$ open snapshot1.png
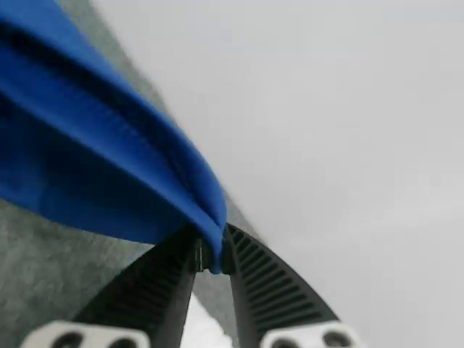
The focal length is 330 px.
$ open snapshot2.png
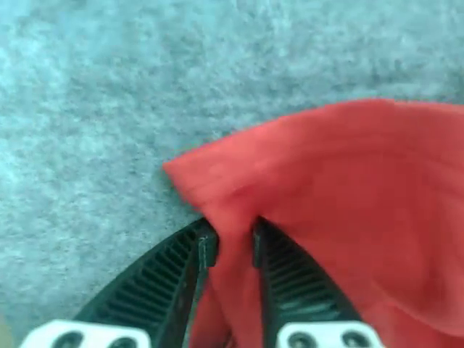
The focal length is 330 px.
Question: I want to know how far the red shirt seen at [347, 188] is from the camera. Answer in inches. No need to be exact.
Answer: Approx. 5 in.

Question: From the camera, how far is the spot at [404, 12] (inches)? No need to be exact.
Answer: Approx. 4 in.

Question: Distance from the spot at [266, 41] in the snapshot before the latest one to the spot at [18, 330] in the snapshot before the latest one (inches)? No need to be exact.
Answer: Approx. 16 in.

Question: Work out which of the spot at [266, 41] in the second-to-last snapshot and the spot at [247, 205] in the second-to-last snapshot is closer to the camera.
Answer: The spot at [266, 41] in the second-to-last snapshot.

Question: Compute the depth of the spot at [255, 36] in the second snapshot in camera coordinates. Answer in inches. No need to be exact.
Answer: Approx. 4 in.

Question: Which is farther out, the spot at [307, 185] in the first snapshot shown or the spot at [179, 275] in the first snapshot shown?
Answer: The spot at [307, 185] in the first snapshot shown.

